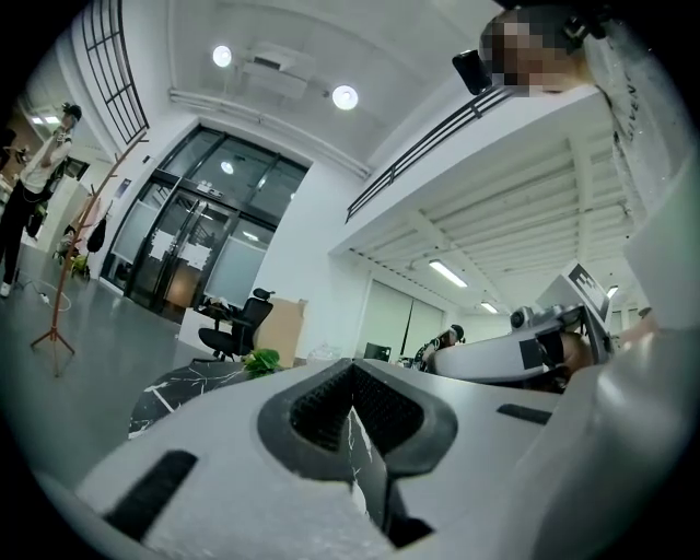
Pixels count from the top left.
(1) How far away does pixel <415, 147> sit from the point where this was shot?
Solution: 2.103 m
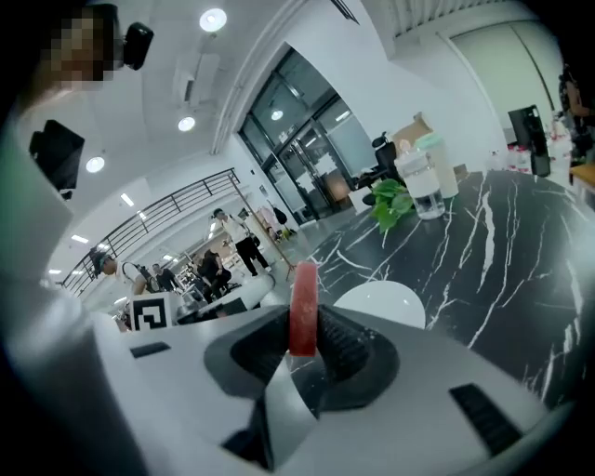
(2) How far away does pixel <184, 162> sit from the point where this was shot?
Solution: 3.774 m
